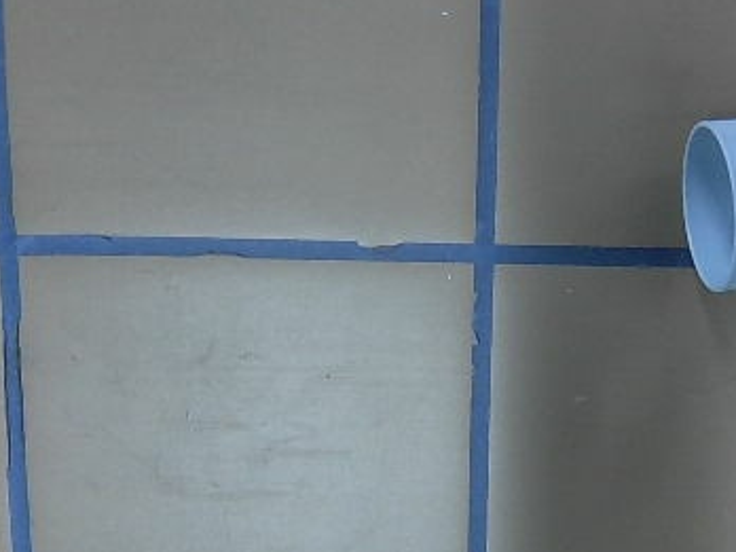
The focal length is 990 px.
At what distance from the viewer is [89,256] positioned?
1.706 feet

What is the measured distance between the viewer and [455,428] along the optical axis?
0.503 m

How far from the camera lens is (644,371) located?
0.487m

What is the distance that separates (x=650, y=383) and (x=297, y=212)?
0.647 ft

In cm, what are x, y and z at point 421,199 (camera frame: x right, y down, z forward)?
(2.7, -3.8, 49.5)

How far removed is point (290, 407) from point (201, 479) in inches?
2.39

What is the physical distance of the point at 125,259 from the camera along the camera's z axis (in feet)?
1.697

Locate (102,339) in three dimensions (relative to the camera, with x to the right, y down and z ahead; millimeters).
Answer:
(-133, 33, 523)

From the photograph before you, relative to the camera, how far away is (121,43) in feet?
1.666

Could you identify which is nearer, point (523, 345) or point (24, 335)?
point (523, 345)

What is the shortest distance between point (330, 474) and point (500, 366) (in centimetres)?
10.4

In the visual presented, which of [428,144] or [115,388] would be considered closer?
[428,144]

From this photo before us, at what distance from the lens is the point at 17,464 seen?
0.535 meters

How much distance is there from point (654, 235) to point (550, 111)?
0.080m

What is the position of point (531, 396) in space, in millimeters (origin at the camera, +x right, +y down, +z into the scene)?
(83, 61, 496)

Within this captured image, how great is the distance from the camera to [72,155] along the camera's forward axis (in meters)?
0.516

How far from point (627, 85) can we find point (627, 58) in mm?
13

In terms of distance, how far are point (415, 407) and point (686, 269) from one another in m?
0.154

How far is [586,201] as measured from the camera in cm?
48.4

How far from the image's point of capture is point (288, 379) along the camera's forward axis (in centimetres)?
51.2
